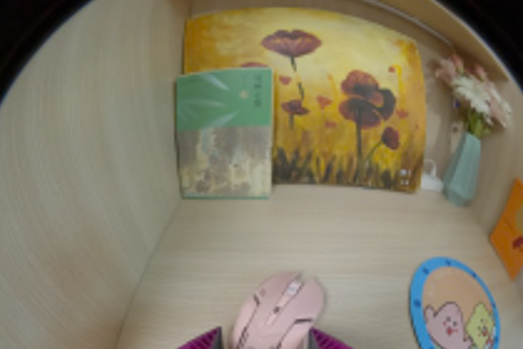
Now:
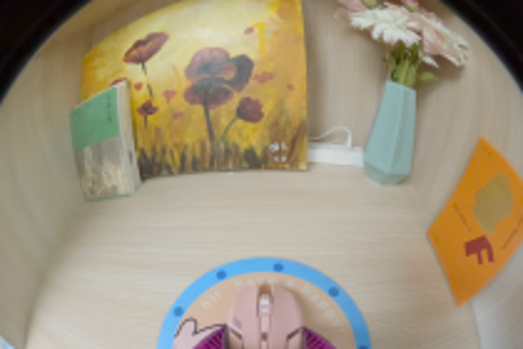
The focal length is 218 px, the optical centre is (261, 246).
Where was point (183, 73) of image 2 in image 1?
[339, 86]
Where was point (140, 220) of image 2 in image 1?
[312, 225]
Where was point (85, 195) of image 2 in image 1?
[185, 191]
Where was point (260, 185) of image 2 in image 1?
[398, 202]
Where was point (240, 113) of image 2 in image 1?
[384, 139]
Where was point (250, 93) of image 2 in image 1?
[392, 124]
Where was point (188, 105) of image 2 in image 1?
[341, 118]
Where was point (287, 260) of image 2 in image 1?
[449, 257]
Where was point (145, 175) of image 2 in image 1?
[278, 179]
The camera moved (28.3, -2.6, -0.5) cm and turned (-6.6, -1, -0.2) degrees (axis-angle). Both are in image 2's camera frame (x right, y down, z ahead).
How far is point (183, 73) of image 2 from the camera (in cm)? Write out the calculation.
Same point in image 1: (339, 86)
Lens distortion: too large to triangulate
Depth ≈ 26.5 cm
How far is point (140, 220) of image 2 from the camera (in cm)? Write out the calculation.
Same point in image 1: (312, 225)
Lens distortion: too large to triangulate
Depth ≈ 32.1 cm
